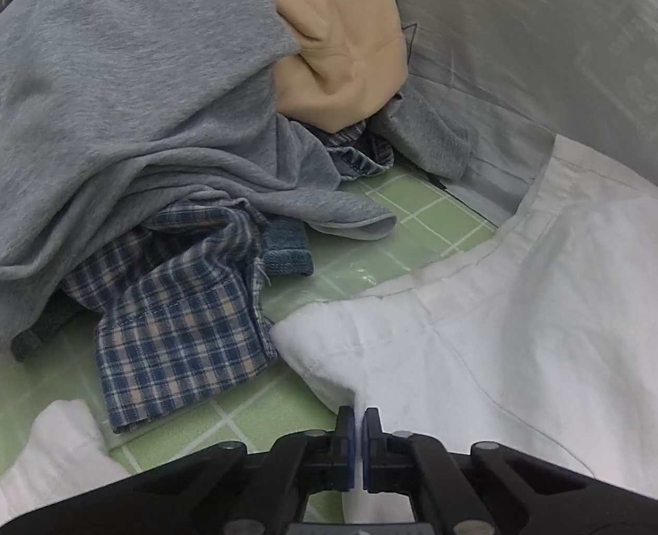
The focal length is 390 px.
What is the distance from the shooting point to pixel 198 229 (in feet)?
0.508

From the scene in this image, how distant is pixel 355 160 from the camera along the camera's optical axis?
0.275 m

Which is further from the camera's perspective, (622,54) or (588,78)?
(588,78)

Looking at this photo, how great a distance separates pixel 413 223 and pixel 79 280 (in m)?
0.213

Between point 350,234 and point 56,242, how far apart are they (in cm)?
16.3

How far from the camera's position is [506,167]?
28.9 cm

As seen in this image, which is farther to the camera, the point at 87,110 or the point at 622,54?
the point at 622,54

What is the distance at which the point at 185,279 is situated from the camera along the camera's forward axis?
0.144 meters

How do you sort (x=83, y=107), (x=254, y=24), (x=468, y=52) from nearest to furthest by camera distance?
(x=83, y=107)
(x=254, y=24)
(x=468, y=52)

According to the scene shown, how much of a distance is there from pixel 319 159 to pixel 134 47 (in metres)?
0.126

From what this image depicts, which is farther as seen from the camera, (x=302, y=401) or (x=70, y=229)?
(x=302, y=401)

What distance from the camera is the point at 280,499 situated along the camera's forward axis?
64 mm

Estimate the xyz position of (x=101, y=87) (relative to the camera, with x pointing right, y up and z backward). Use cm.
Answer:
(-9.7, 7.9, -13.2)

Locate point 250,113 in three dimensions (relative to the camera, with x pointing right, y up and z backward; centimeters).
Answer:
(-4.3, 8.3, -19.5)

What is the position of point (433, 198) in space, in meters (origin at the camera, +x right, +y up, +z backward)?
(0.082, 0.056, -0.298)

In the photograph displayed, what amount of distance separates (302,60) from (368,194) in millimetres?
110

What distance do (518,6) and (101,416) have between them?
0.370 m

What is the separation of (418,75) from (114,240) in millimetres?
298

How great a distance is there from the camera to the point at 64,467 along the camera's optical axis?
122 mm

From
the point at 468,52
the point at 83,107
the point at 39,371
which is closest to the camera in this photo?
the point at 83,107

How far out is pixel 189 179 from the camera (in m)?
0.158

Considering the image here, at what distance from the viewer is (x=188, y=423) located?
15.3cm

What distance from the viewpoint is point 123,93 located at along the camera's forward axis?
0.142 meters
